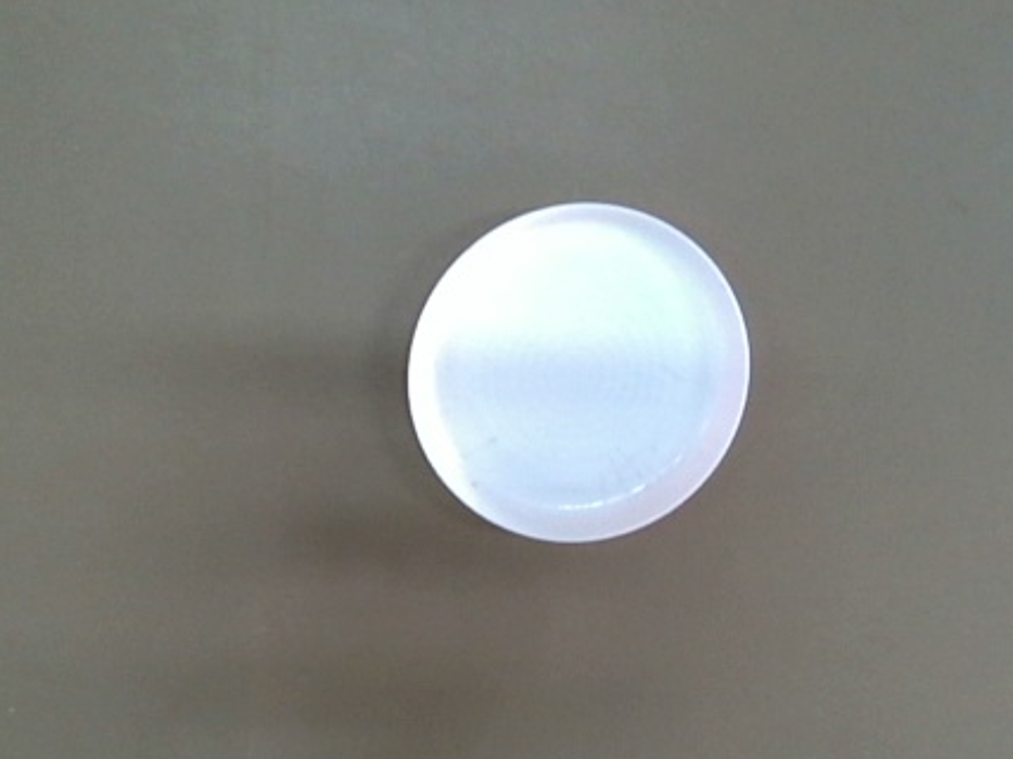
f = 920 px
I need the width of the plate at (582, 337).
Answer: About 7 inches, judging by the image.
